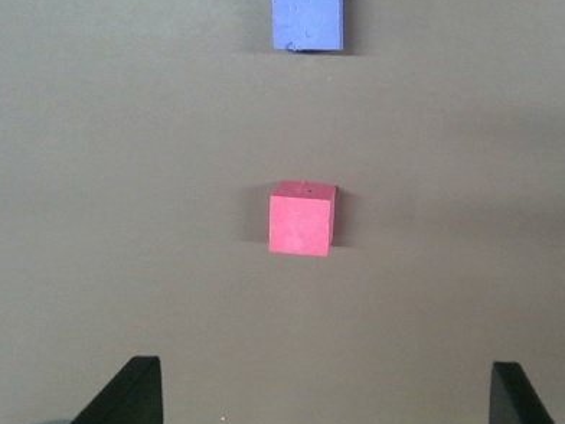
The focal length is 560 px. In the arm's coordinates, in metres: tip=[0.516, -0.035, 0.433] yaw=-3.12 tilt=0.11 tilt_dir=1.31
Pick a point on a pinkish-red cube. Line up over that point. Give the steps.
Pinkish-red cube: at (301, 225)
Spot straight below the gripper: (365, 158)
Gap right in the picture ~ -0.062 m
Gap up in the picture ~ -0.057 m
Picture right, in the arm's axes = (cos(yaw), sin(yaw)) = (cos(-3.12), sin(-3.12)) = (-1.000, -0.022)
Picture up, in the arm's axes = (-sin(yaw), cos(yaw)) = (0.022, -1.000)
Move = gap right * picture right + gap up * picture up = -0.062 * (-1.000, -0.022) + (-0.057) * (0.022, -1.000) = (0.061, 0.058) m
New position = tip + move = (0.516, -0.035) + (0.061, 0.058) = (0.577, 0.023) m
Distance to move = sqrt(0.061**2 + 0.058**2) = 0.084 m
Lined up already (within 0.02 m)? 0.084 >= 0.02, so no
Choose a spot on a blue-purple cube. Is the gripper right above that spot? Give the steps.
Blue-purple cube: at (307, 9)
Spot straight below the gripper: (365, 158)
Gap right in the picture ~ -0.049 m
Gap up in the picture ~ 0.148 m
Picture right, in the arm's axes = (cos(yaw), sin(yaw)) = (cos(-3.12), sin(-3.12)) = (-1.000, -0.022)
Picture up, in the arm's axes = (-sin(yaw), cos(yaw)) = (0.022, -1.000)
Move = gap right * picture right + gap up * picture up = -0.049 * (-1.000, -0.022) + 0.148 * (0.022, -1.000) = (0.052, -0.147) m
New position = tip + move = (0.516, -0.035) + (0.052, -0.147) = (0.568, -0.182) m
Distance to move = sqrt(0.052**2 + (-0.147)**2) = 0.156 m
Lined up (within 0.02 m)? 0.156 >= 0.02, so no
